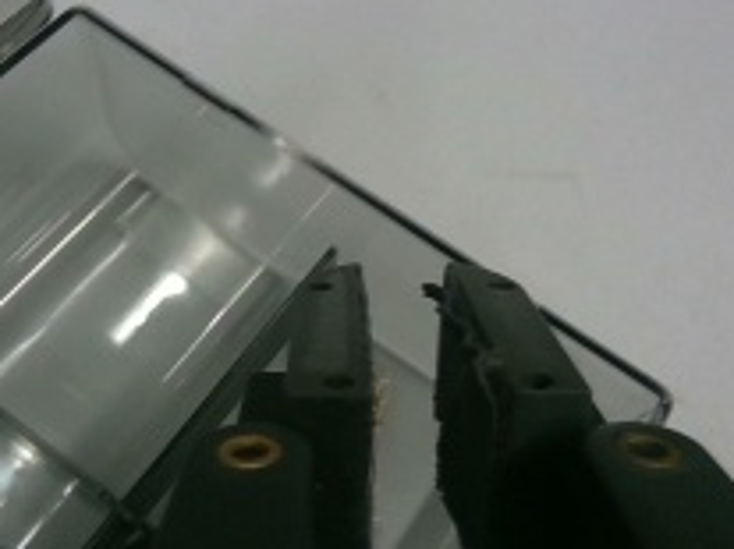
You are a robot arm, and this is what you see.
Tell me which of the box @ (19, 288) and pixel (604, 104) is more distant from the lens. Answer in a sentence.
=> It would be pixel (604, 104).
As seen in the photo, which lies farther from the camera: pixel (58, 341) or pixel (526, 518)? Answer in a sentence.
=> I think pixel (58, 341).
